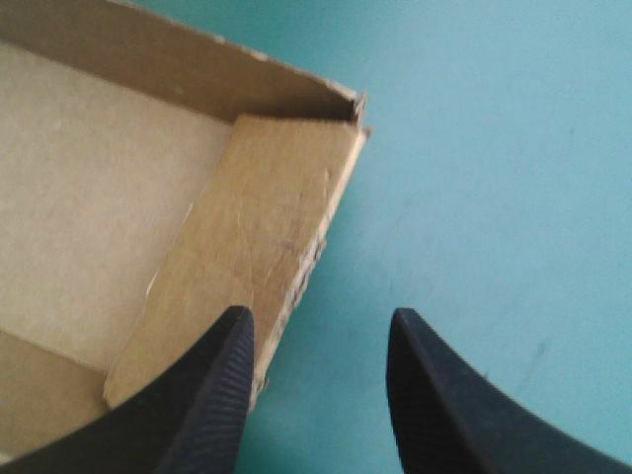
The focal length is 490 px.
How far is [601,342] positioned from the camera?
0.298 metres

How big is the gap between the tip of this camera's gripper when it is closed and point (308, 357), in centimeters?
18.6

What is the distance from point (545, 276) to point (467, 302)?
0.169 feet

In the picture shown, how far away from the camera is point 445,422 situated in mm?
76

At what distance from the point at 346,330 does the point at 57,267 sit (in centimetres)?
17.9

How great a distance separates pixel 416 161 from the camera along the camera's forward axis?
1.047ft

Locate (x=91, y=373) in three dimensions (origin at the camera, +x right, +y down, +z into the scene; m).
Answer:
(-0.128, 0.092, 0.282)

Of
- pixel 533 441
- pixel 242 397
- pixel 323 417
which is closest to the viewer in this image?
pixel 533 441

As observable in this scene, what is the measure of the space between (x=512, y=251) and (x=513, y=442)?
260 mm

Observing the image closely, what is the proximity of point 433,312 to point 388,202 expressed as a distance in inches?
2.91

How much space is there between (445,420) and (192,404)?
0.039 m

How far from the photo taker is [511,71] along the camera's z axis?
0.329 metres

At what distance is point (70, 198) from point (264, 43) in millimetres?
161

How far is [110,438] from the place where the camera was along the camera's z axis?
0.216 feet

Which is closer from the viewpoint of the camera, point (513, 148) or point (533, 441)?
point (533, 441)

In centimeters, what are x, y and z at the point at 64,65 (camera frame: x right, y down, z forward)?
(-16.0, -9.5, 31.5)

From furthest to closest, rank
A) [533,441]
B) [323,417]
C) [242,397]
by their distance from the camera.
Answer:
1. [323,417]
2. [242,397]
3. [533,441]

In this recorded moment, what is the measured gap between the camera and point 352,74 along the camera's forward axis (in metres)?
0.330

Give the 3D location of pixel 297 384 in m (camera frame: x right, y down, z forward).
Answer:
(-0.010, 0.103, 0.297)

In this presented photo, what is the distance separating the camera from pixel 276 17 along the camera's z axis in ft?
1.110

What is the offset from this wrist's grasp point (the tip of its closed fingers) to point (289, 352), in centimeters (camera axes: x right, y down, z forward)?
(-1.7, 5.3, 17.8)

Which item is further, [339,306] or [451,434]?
[339,306]

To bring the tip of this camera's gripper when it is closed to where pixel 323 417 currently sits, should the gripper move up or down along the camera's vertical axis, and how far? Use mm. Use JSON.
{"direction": "down", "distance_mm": 90}

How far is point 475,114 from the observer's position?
32.4 centimetres

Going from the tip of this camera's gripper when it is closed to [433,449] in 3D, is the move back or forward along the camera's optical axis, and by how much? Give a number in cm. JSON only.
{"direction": "back", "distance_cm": 4.0}

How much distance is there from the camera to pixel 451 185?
0.316 m

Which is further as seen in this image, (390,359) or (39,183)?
(39,183)
